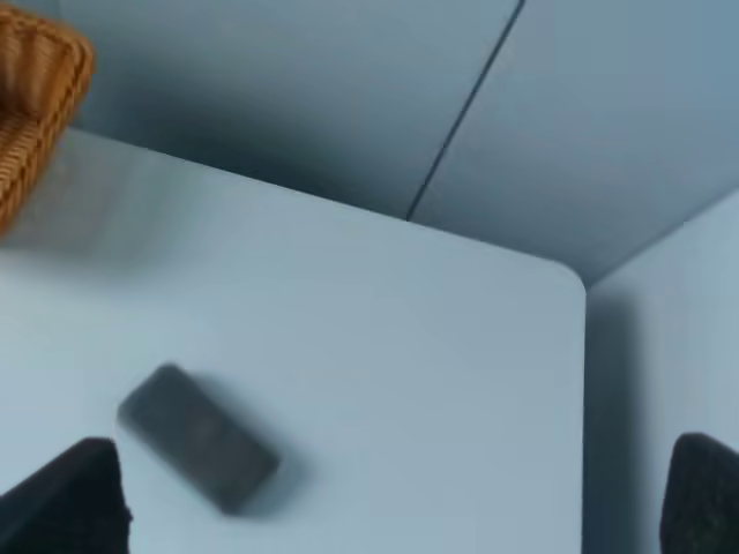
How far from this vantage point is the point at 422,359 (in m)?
0.598

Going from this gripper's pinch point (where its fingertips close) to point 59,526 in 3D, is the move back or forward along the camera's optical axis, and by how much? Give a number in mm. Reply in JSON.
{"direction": "back", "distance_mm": 23}

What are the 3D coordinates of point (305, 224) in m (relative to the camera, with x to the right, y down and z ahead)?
(-0.060, -0.048, 0.627)

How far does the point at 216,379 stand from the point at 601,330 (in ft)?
1.438

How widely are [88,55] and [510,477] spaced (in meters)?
0.471

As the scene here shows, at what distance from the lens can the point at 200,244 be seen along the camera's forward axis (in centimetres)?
59.3

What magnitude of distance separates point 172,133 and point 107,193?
0.542 ft

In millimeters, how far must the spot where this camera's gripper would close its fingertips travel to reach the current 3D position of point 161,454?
407

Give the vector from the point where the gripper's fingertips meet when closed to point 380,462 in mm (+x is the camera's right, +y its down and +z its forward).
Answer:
(4, 114, 430)

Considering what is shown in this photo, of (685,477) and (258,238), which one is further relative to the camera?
(258,238)

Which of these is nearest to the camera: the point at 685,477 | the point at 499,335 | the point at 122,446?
the point at 685,477

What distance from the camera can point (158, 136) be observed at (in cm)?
74.5

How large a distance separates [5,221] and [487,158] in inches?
16.25

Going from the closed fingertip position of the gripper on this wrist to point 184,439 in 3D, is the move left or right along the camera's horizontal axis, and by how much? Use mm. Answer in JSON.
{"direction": "left", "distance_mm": 133}

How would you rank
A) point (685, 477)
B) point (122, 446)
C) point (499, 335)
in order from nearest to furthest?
point (685, 477) → point (122, 446) → point (499, 335)

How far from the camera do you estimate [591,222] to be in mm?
721

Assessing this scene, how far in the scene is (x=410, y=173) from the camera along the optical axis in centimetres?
71.0

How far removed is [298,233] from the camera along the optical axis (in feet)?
2.035

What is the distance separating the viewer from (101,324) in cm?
54.5

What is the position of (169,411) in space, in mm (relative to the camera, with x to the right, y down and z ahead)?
(-143, 94, 497)

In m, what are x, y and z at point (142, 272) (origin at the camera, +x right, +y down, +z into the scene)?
(-0.185, -0.004, 0.570)

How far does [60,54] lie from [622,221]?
531mm

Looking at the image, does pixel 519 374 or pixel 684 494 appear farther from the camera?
pixel 519 374

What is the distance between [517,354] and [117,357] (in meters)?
0.333

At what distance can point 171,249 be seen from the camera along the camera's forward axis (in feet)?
1.919

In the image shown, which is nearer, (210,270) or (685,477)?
(685,477)

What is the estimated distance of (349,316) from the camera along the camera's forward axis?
0.598 m
